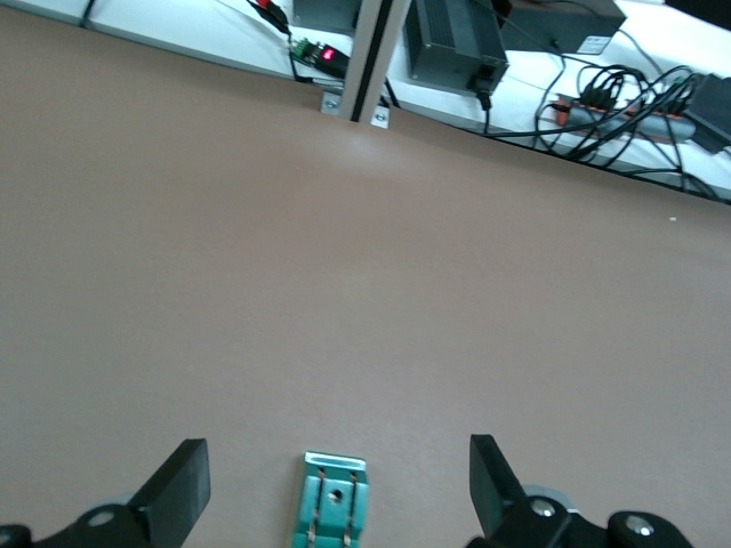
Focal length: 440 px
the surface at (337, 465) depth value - 302 mm
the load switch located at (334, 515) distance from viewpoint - 272 mm
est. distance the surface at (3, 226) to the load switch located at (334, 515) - 340 mm
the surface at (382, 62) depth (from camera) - 429 mm
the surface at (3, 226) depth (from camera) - 353 mm
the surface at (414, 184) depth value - 479 mm
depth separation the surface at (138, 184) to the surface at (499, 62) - 141 mm
